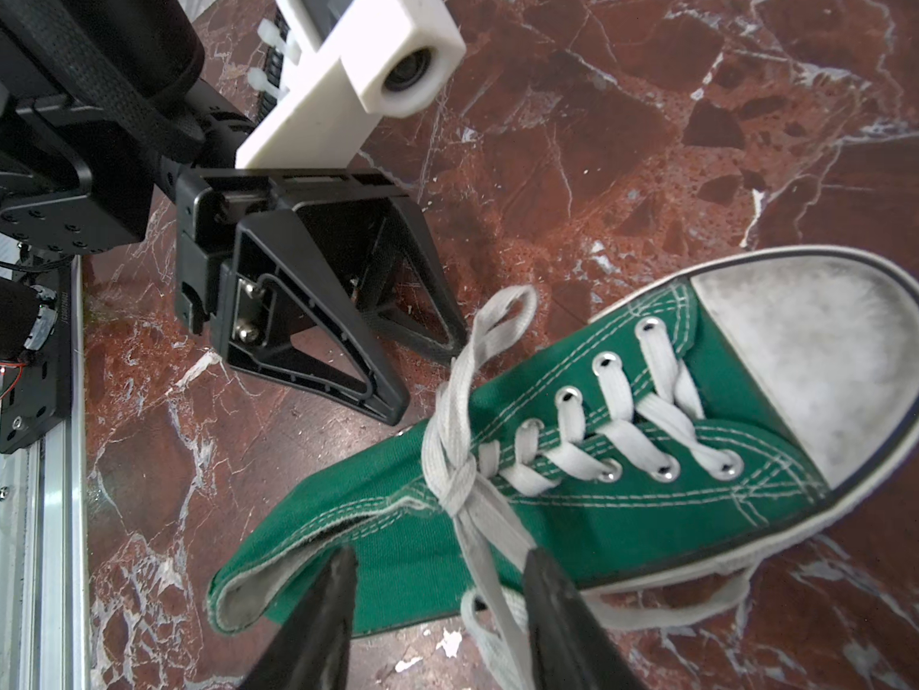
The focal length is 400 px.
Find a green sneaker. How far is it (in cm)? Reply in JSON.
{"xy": [691, 434], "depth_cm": 12.4}
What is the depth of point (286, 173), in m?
0.162
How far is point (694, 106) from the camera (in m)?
0.200
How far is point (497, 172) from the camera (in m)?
0.232
